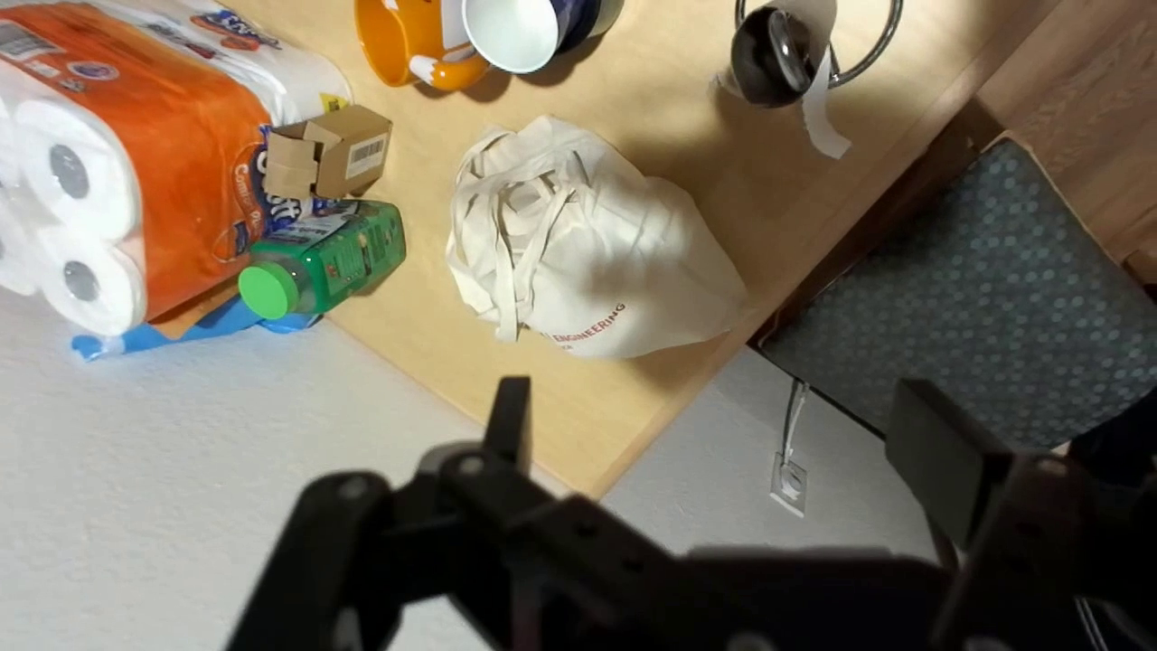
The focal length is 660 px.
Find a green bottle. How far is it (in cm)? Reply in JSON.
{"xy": [335, 251], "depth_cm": 70.1}
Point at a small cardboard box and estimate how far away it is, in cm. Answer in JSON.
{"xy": [327, 150], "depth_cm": 67.1}
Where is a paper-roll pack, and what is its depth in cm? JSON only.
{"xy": [138, 109], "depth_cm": 53.8}
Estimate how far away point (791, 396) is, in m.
1.437
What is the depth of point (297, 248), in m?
0.677
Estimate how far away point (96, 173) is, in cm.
52.3
